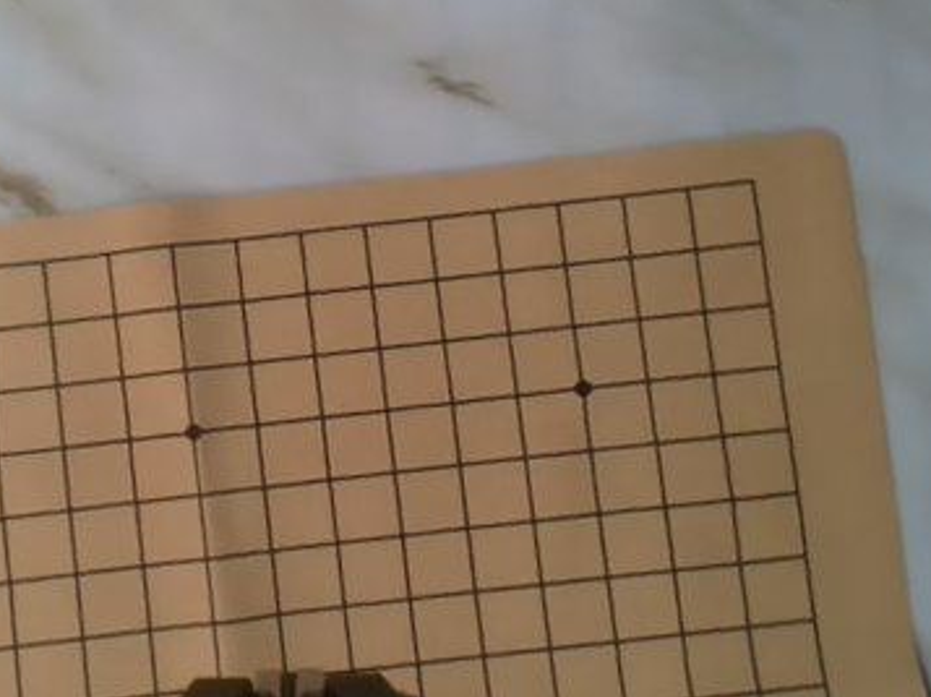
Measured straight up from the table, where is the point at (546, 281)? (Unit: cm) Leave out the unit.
0.0

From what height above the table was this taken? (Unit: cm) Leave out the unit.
42.5

